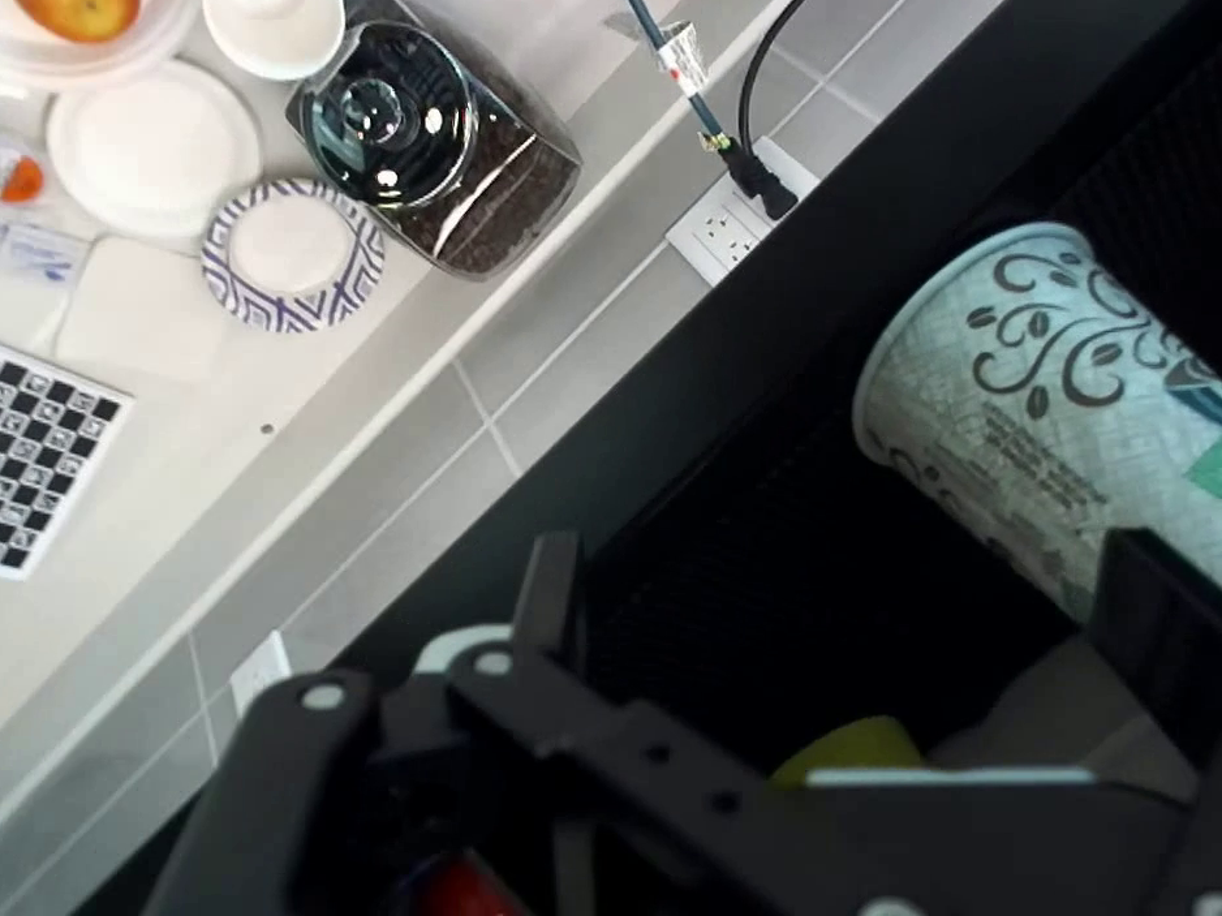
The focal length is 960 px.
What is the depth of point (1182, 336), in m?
0.34
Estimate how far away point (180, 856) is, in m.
0.09
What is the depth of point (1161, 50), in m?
0.25
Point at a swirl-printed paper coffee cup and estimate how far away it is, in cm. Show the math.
Location: (1044, 409)
Edge pixels: (1014, 565), (1208, 369)
Size in pixels = √((1208 − 1014)² + (565 − 369)²) = 276 px
Physical size ≈ 6.5 cm
Depth = focal length × physical size / size in pixels = 960 × 6.5 / 276 = 22.6 cm
